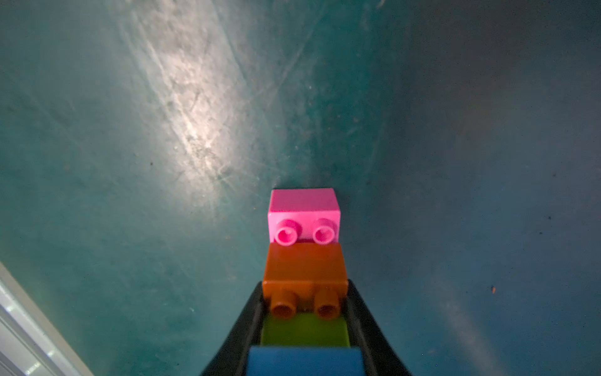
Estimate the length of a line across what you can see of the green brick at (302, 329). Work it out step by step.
True size ≈ 3.0 cm
Edge pixels: (262, 329), (347, 330)
Size in pixels = sqrt((347 - 262)^2 + (330 - 329)^2) = 85 px
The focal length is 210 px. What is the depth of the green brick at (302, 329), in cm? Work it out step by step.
Depth = focal length * true size / size in pixels = 210 * 3.0 / 85 = 7.4 cm
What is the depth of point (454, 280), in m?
0.14
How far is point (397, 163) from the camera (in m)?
0.10
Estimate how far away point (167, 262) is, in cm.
12.4
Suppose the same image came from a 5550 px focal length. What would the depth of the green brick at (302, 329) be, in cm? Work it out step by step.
Depth = focal length * true size / size in pixels = 5550 * 3.0 / 85 = 195.9 cm
